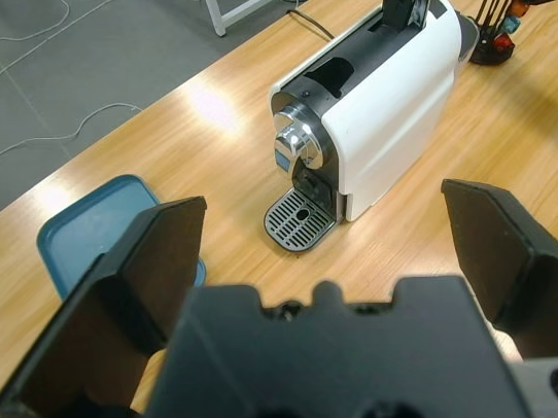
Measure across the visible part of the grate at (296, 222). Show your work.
Physical size ~ 8.1 cm
Endpoints: (276, 202), (316, 242)
Size in the image = sqrt((316 - 276)**2 + (242 - 202)**2) = 57 px
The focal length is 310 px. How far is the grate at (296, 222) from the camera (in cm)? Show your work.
Distance = focal length * physical size / size in the image = 310 * 8.1 / 57 = 44.1 cm
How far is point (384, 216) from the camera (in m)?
0.44
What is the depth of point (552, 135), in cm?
49.0
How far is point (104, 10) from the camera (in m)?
1.91
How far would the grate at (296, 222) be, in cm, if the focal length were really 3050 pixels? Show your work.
Distance = focal length * physical size / size in the image = 3050 * 8.1 / 57 = 433.4 cm
